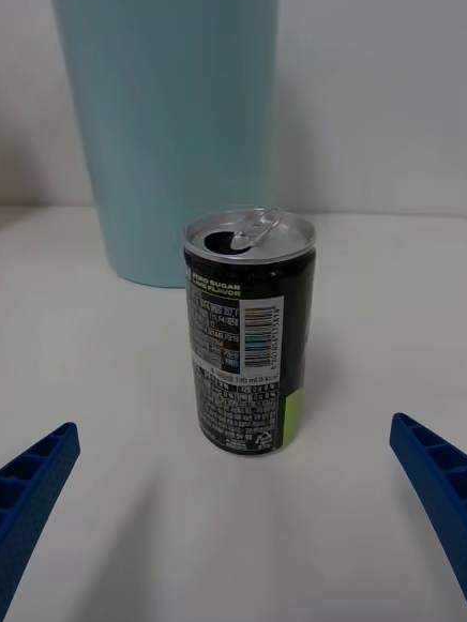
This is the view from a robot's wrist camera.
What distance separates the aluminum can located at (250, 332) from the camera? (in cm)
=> I'd estimate 16.0 centimeters.
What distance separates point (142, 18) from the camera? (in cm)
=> I'd estimate 23.7 centimeters.
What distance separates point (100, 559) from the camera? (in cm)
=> I'd estimate 15.8 centimeters.
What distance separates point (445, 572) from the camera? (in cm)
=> I'd estimate 15.3 centimeters.
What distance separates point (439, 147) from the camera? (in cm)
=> I'd estimate 42.9 centimeters.
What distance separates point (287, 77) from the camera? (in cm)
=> I'd estimate 41.4 centimeters.
